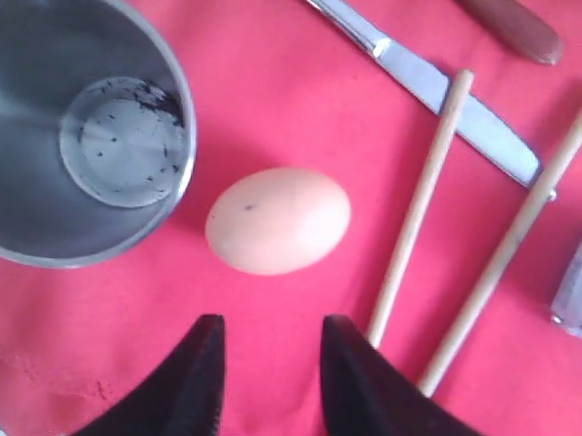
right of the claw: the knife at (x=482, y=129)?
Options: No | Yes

Yes

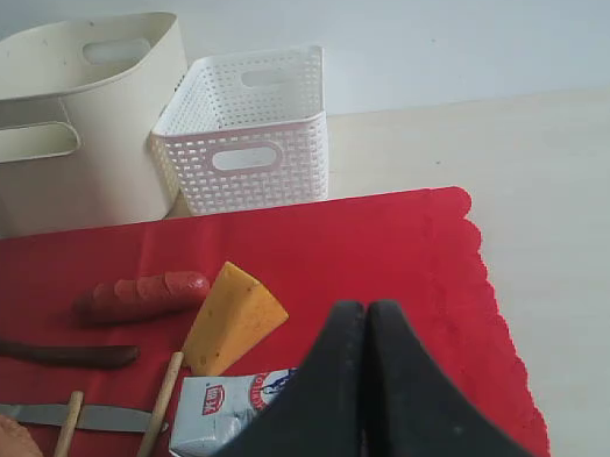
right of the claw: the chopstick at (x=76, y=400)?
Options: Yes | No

No

